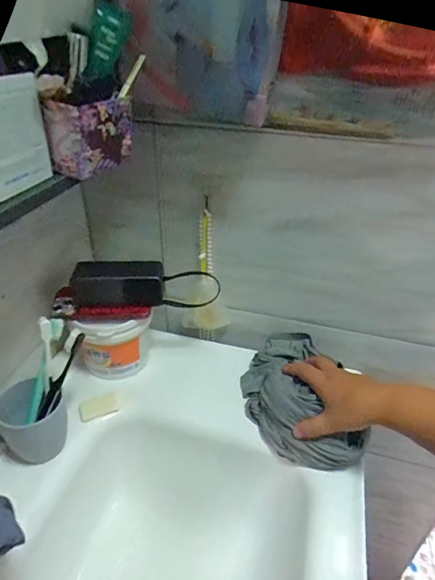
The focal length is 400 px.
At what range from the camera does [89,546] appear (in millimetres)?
536

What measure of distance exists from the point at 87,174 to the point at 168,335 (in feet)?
1.245

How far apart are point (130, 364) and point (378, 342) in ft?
1.343

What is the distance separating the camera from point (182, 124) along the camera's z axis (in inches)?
21.33

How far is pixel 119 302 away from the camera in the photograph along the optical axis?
1.967 ft

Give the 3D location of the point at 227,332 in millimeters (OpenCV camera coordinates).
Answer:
(18, 76, 720)

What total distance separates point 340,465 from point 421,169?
39.9 cm

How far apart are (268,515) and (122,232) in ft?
1.591

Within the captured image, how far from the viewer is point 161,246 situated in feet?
2.259

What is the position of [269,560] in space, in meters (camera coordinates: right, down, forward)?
(0.069, 0.356, 0.527)

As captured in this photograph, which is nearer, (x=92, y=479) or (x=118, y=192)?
(x=92, y=479)

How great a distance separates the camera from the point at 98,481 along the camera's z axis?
564mm

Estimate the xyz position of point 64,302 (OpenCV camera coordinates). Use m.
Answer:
(-0.227, 0.018, 0.596)

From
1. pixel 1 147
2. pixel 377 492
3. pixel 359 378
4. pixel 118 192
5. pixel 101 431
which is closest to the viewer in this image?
pixel 1 147

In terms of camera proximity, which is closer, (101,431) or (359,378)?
(359,378)

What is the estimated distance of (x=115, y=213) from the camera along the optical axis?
0.662m

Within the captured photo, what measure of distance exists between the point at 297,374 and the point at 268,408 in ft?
0.206

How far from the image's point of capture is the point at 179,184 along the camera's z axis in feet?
1.977

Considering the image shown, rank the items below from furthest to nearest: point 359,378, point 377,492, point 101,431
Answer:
point 377,492 → point 101,431 → point 359,378

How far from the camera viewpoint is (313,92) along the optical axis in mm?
512

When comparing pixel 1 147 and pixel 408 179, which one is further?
pixel 408 179

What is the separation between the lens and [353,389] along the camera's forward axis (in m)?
0.497

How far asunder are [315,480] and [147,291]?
1.151 ft
